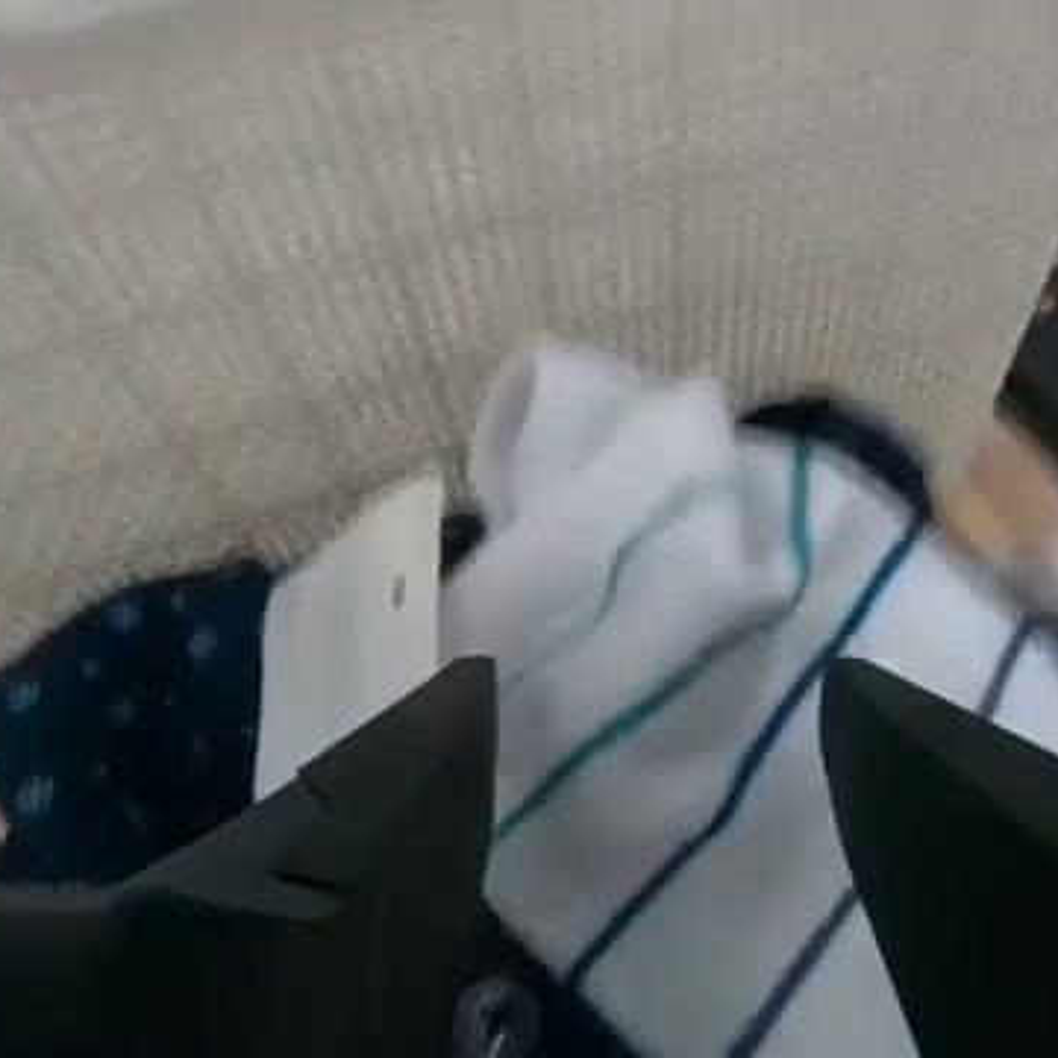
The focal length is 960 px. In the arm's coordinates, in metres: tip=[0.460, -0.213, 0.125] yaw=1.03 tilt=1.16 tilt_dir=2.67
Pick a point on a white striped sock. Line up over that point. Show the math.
White striped sock: at (718, 706)
Going straight down, the gripper lands at: (673, 745)
Error right in the picture: about 0.006 m
Error up in the picture: about 0.005 m
Picture right, in the arm's axes = (cos(yaw), sin(yaw)) = (cos(1.03), sin(1.03)) = (0.515, 0.857)
Picture up, in the arm's axes = (-sin(yaw), cos(yaw)) = (-0.857, 0.515)
Move = error right * picture right + error up * picture up = 0.006 * (0.515, 0.857) + 0.005 * (-0.857, 0.515) = (-0.001, 0.008) m
Goal = tip + move = (0.460, -0.213) + (-0.001, 0.008) = (0.459, -0.205) m
Length of the move = sqrt((-0.001)^2 + 0.008^2) = 0.008 m
Lined up to begin with (within 0.02 m)? 0.008 < 0.02, so yes
